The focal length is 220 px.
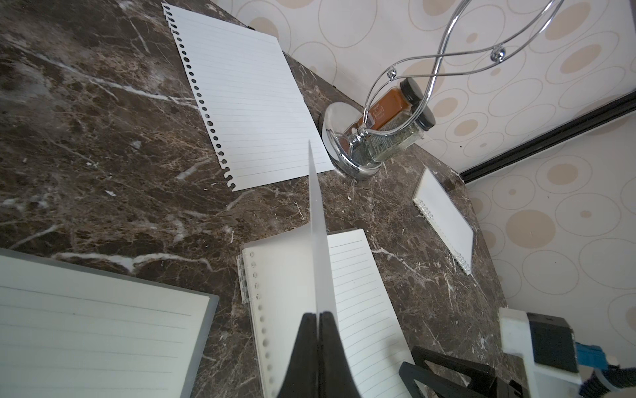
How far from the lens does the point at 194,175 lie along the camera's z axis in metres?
0.228

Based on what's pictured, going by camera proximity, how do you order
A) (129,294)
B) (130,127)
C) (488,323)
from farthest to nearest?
(488,323)
(130,127)
(129,294)

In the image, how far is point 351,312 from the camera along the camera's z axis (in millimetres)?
274

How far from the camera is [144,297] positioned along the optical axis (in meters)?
0.168

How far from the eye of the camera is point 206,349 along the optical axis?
0.182 m

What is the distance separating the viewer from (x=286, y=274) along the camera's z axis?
9.30 inches

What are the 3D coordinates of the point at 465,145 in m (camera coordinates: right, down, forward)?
(0.461, -0.154, 0.681)

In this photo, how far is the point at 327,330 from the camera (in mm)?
80

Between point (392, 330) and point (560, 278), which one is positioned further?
point (560, 278)

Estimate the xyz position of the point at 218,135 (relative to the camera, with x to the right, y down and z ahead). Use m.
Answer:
(-0.113, -0.069, 0.262)

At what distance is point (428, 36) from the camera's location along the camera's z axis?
430mm

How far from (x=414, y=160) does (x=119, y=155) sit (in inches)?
22.26

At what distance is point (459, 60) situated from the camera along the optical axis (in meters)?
0.469

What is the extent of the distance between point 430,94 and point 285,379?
0.347m

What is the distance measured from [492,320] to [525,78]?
1.681 ft

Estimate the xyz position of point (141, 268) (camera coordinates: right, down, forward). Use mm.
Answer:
(-138, 52, 177)

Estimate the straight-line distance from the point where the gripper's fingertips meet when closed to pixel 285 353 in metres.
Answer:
0.141

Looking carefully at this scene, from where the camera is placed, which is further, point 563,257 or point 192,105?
point 563,257

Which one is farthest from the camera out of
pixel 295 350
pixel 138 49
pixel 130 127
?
pixel 138 49

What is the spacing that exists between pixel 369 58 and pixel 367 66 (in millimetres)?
16

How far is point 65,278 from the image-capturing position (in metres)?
0.149

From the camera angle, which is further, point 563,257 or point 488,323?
point 563,257

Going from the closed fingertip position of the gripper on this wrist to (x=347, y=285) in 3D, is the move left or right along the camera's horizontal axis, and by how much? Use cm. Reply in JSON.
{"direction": "right", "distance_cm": 4.2}

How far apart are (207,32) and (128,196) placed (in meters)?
0.248

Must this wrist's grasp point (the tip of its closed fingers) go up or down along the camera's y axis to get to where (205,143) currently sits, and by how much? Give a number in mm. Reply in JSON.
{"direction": "up", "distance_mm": 109}

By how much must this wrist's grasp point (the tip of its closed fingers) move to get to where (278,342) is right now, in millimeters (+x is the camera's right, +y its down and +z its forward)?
(-35, 74, 111)
